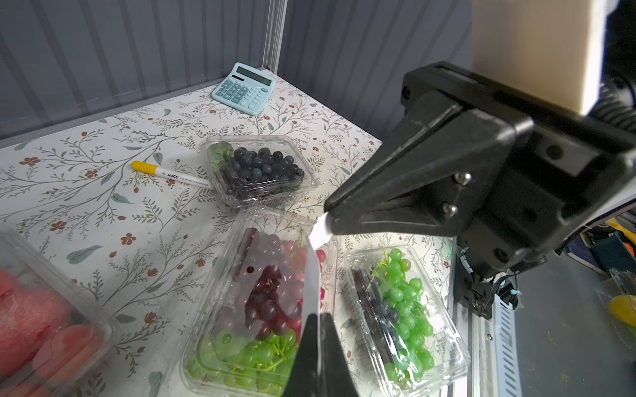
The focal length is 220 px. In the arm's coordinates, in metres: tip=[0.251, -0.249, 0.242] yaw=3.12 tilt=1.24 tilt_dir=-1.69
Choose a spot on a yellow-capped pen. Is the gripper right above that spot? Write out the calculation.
Yellow-capped pen: at (142, 167)
Spot straight below the gripper: (266, 380)
Error right in the picture ≈ -0.243 m
Error up in the picture ≈ 0.260 m
Picture right, in the arm's axes = (cos(yaw), sin(yaw)) = (cos(3.12), sin(3.12)) = (-1.000, 0.022)
Picture up, in the arm's axes = (-sin(yaw), cos(yaw)) = (-0.022, -1.000)
Move = error right * picture right + error up * picture up = -0.243 * (-1.000, 0.022) + 0.260 * (-0.022, -1.000) = (0.237, -0.265) m
Goal = tip + move = (0.251, -0.249) + (0.237, -0.265) = (0.488, -0.514) m
Length of the move = sqrt(0.237^2 + (-0.265)^2) = 0.356 m
Lined up (within 0.02 m)? 0.356 >= 0.02, so no
